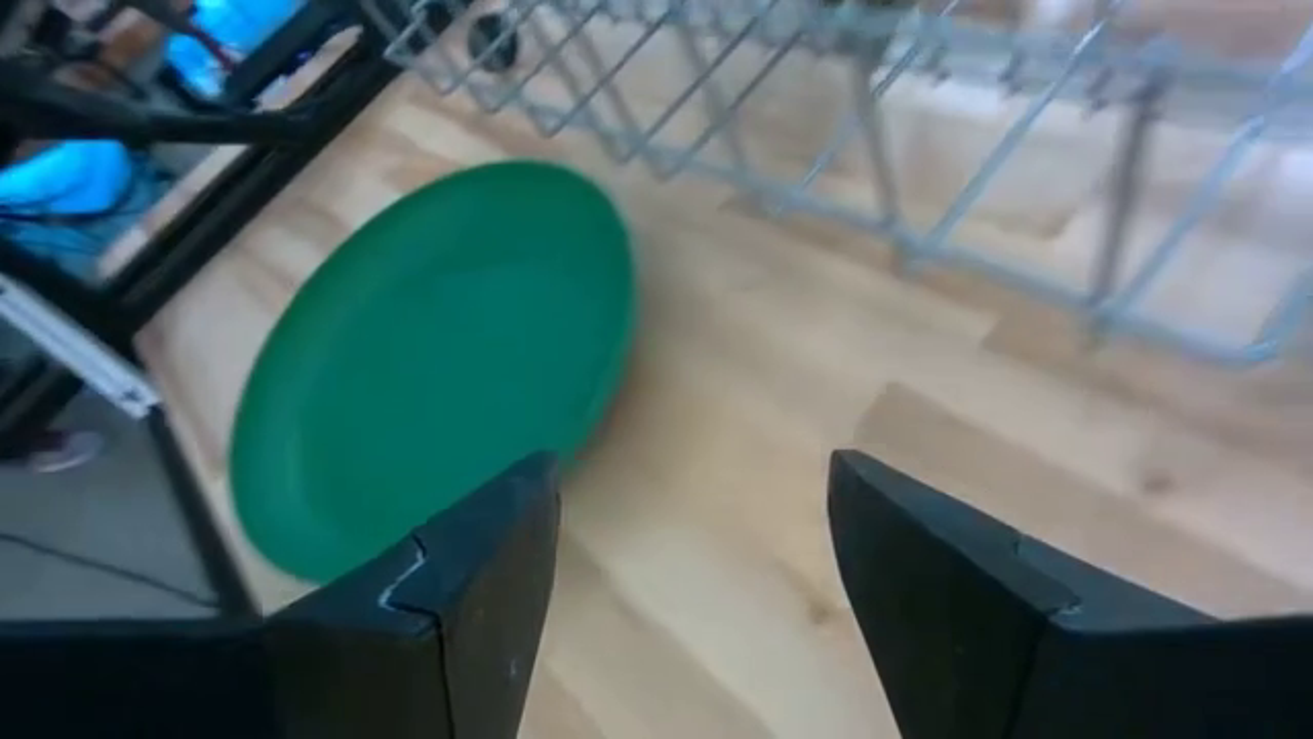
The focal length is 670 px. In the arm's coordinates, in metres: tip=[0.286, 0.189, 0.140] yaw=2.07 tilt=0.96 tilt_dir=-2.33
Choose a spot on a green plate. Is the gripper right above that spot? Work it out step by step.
Green plate: at (440, 366)
Spot straight below the gripper: (866, 626)
Offset right in the image ≈ -0.213 m
Offset up in the image ≈ 0.155 m
Image right, in the arm's axes = (cos(yaw), sin(yaw)) = (cos(2.07), sin(2.07)) = (-0.479, 0.878)
Image up, in the arm's axes = (-sin(yaw), cos(yaw)) = (-0.878, -0.479)
Move = offset right × image right + offset up × image up = -0.213 × (-0.479, 0.878) + 0.155 × (-0.878, -0.479) = (-0.034, -0.261) m
Target = tip + move = (0.286, 0.189) + (-0.034, -0.261) = (0.252, -0.072) m
Distance to move = √((-0.034)² + (-0.261)²) = 0.263 m
Lined up (within 0.02 m)? 0.263 ≥ 0.02, so no
